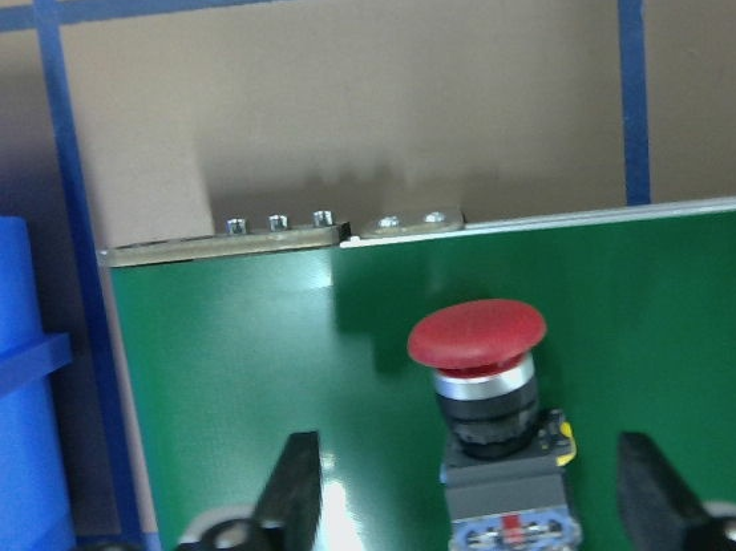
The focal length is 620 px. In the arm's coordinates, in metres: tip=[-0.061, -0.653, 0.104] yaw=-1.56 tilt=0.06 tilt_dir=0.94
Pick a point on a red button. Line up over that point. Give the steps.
Red button: at (482, 337)
Spot straight below the gripper: (475, 429)
Error right in the picture ≈ 0.003 m
Error up in the picture ≈ 0.027 m
Picture right, in the arm's axes = (cos(yaw), sin(yaw)) = (cos(-1.56), sin(-1.56)) = (0.011, -1.000)
Picture up, in the arm's axes = (-sin(yaw), cos(yaw)) = (1.000, 0.011)
Move = error right × picture right + error up × picture up = 0.003 × (0.011, -1.000) + 0.027 × (1.000, 0.011) = (0.027, -0.003) m
Goal = tip + move = (-0.061, -0.653) + (0.027, -0.003) = (-0.034, -0.656) m
Length of the move = √(0.027² + (-0.003)²) = 0.027 m
Lined up before the move (within 0.02 m)? 0.027 ≥ 0.02, so no
